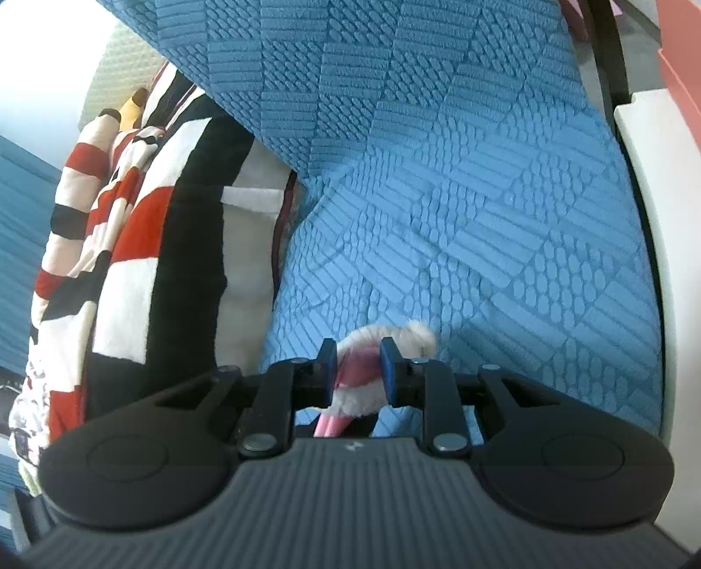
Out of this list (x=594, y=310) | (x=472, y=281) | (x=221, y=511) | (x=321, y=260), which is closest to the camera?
(x=221, y=511)

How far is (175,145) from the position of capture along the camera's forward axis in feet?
1.180

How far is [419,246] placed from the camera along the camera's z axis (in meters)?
0.259

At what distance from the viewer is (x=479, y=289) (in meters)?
0.213

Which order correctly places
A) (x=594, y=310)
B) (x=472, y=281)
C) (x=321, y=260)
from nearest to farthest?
1. (x=594, y=310)
2. (x=472, y=281)
3. (x=321, y=260)

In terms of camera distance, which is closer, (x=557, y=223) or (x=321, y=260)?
(x=557, y=223)

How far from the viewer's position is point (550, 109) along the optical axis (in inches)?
8.66

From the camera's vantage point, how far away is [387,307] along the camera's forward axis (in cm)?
25.7

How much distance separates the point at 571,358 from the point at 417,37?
249 millimetres

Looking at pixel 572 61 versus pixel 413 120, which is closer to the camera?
pixel 572 61

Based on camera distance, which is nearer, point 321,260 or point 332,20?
point 332,20

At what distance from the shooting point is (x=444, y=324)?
0.722ft

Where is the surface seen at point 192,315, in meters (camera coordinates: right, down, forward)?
(-0.169, 0.037, 0.306)

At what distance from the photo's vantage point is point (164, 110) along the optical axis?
774 millimetres

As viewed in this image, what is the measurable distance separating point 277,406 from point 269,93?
287 mm

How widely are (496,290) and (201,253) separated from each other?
11.18 inches

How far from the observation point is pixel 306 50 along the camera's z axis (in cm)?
21.9

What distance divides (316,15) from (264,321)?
0.311m

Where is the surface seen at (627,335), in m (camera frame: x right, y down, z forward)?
(0.154, 0.032, 0.137)

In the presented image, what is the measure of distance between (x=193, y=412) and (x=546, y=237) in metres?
0.218

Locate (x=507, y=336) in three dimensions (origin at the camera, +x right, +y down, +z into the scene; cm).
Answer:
(9.4, 3.6, 18.7)

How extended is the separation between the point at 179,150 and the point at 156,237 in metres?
0.130

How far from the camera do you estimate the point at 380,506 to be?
0.138 ft
